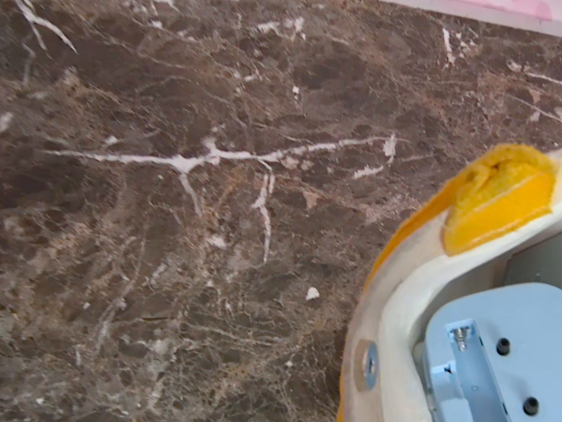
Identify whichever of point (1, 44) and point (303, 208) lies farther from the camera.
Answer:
point (1, 44)
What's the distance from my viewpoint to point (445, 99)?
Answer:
36.4cm
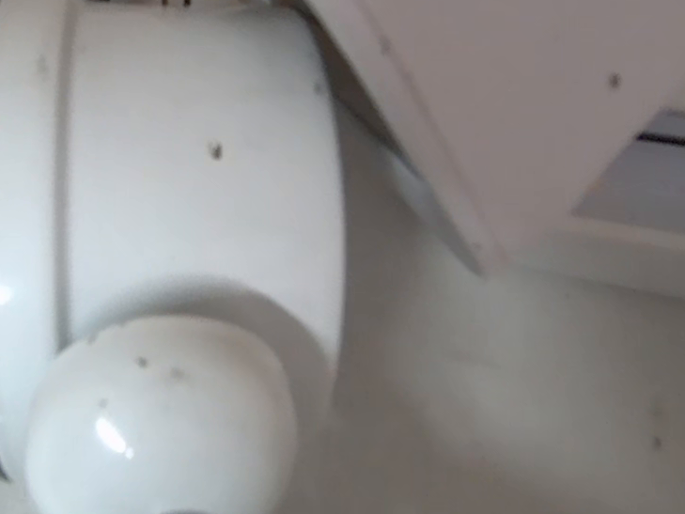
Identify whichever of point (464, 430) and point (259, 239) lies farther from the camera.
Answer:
point (464, 430)
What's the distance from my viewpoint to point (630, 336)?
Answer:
15.4cm
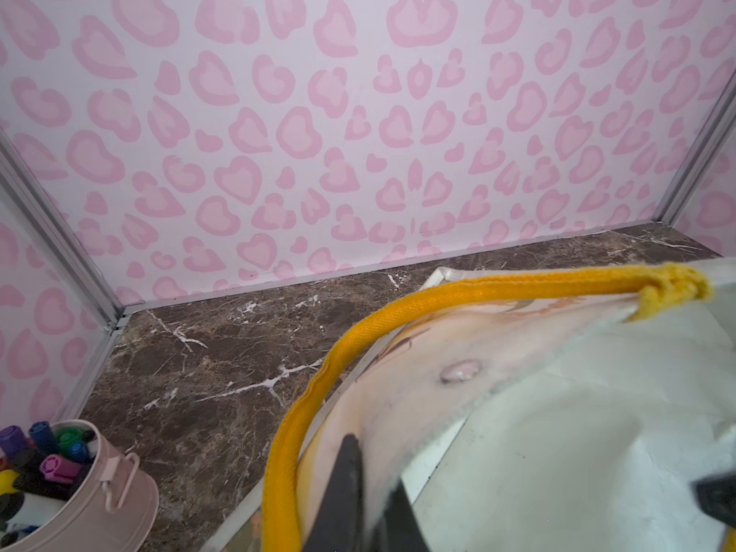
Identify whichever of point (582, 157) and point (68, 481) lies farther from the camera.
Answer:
point (582, 157)
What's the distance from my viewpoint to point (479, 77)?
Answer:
49.5cm
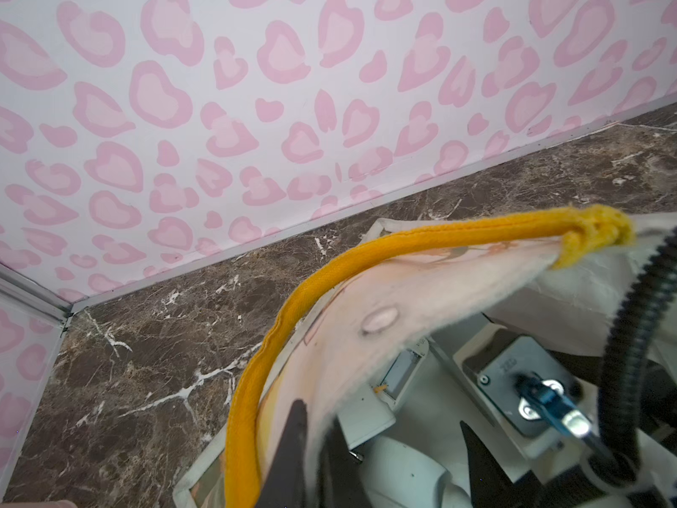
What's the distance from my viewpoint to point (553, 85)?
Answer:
45.8cm
